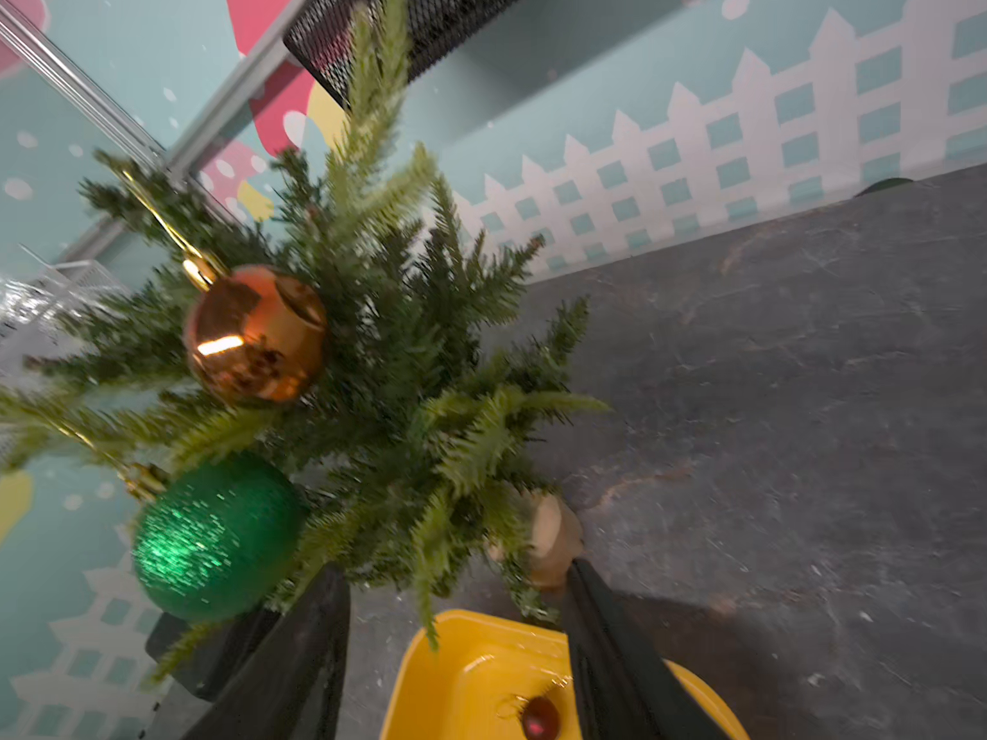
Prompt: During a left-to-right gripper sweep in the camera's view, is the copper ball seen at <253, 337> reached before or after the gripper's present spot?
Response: before

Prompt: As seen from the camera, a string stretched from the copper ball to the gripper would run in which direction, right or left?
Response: right

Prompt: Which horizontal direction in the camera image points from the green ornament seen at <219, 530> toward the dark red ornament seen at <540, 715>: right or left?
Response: right

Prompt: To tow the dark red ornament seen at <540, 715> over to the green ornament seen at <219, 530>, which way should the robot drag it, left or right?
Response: left

